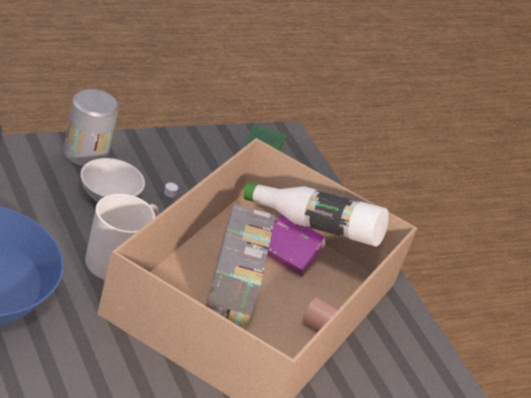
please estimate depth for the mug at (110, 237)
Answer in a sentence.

The depth is 1.90 meters.

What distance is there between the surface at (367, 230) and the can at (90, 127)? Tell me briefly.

0.47 meters

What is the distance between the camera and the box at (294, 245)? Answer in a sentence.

The camera is 2.05 meters from the box at (294, 245).

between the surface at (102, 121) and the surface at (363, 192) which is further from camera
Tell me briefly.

the surface at (363, 192)

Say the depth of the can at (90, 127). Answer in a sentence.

It's about 2.09 meters away.

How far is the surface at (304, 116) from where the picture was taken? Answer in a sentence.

That's 4.17 meters.

